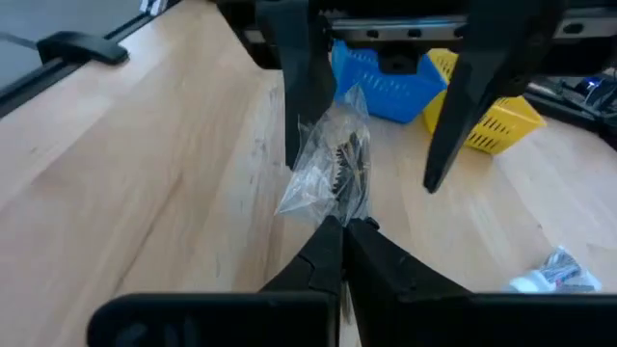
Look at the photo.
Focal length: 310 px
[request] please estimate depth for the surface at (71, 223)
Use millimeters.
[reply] Its depth is about 157 millimeters.
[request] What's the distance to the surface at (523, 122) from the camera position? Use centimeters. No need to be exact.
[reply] The surface at (523, 122) sits about 32 centimeters away.
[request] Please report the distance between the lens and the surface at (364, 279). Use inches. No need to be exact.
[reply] Maybe 3 inches.
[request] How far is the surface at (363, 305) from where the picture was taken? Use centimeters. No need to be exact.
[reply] About 8 centimeters from the camera.
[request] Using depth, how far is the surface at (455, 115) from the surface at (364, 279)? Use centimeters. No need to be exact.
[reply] About 7 centimeters apart.
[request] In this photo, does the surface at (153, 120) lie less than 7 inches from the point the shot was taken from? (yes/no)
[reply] No
